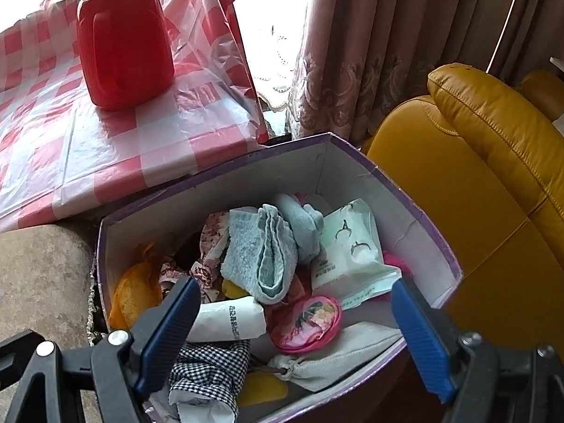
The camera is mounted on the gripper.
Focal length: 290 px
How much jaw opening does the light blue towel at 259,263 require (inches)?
2.7
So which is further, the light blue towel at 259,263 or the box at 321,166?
box
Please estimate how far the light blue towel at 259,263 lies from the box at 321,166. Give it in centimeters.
18.4
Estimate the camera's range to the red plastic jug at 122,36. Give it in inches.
9.6
